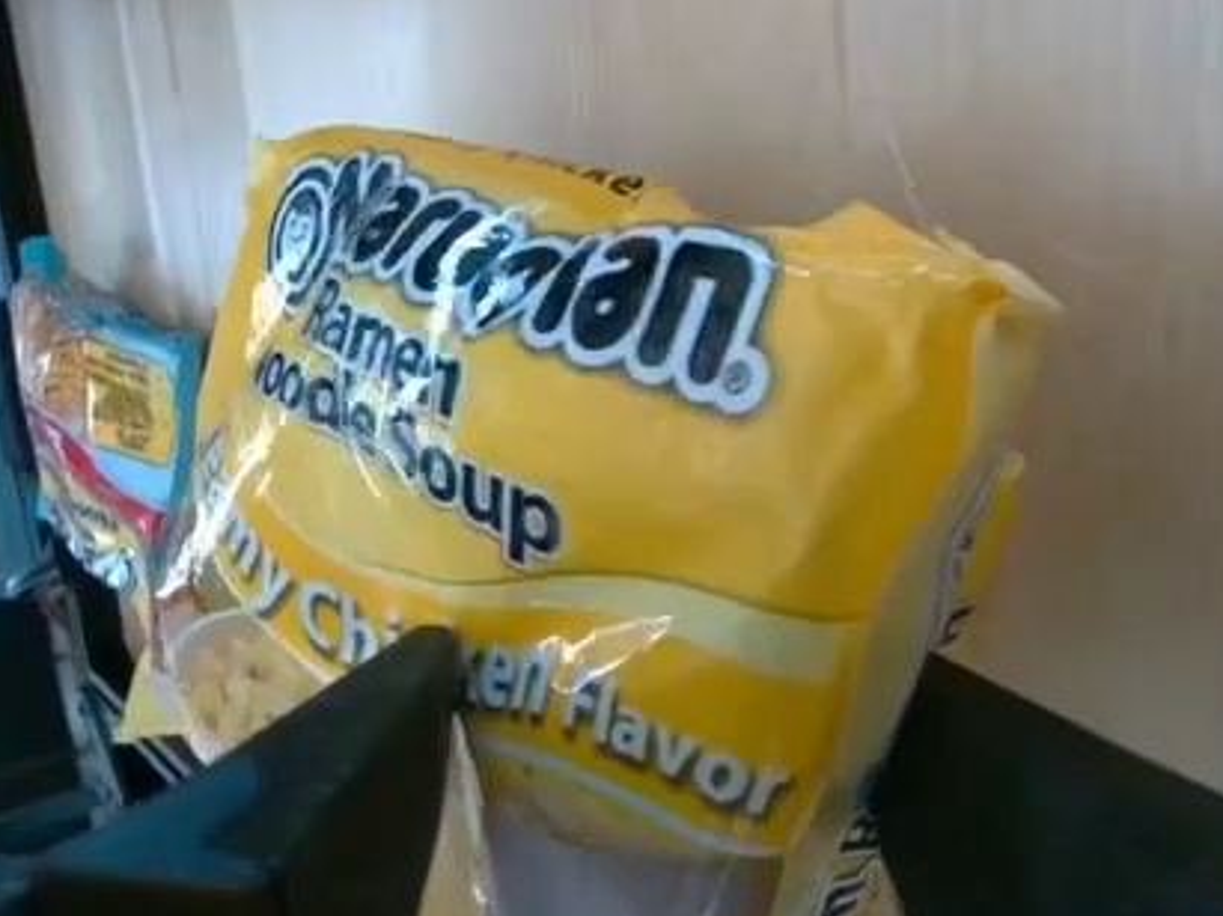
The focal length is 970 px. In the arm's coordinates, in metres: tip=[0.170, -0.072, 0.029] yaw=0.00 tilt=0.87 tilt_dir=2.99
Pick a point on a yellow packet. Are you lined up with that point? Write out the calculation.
Yellow packet: pixel (608, 515)
Spot straight below the gripper: (645, 662)
Offset right in the picture ~ 0.015 m (measured parallel to the ground, though from here the point appears left of the landing spot)
Offset up in the picture ~ 0.023 m
Picture right, in the arm's axes = (cos(yaw), sin(yaw)) = (cos(0.00), sin(0.00)) = (1.000, 0.000)
Picture up, in the arm's axes = (-sin(yaw), cos(yaw)) = (0.000, 1.000)
Move = offset right * picture right + offset up * picture up = 0.015 * (1.000, 0.000) + 0.023 * (0.000, 1.000) = (0.015, 0.023) m
Target = tip + move = (0.170, -0.072) + (0.015, 0.023) = (0.185, -0.049) m
Distance to move = sqrt(0.015**2 + 0.023**2) = 0.027 m
Lined up (within 0.02 m)? 0.027 >= 0.02, so no
